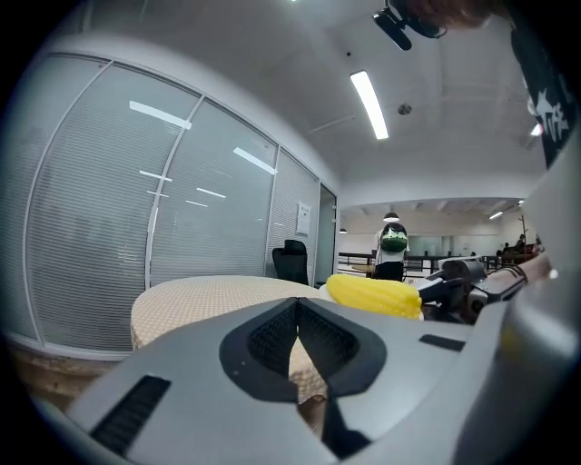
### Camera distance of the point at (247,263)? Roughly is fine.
1.3 m

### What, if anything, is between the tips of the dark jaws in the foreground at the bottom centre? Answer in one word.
Nothing

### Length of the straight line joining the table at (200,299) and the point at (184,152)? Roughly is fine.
1.1 m

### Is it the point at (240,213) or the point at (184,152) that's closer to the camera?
The point at (184,152)

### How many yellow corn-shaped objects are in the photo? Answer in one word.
One

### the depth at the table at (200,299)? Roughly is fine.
0.5 m

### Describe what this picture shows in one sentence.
A wide-angle view from a gripper in an office-like room shows a table with a light patterned cover, a yellow corn-shaped object held near another dark gripper, glass partitions with blinds on the left, and people nearby.

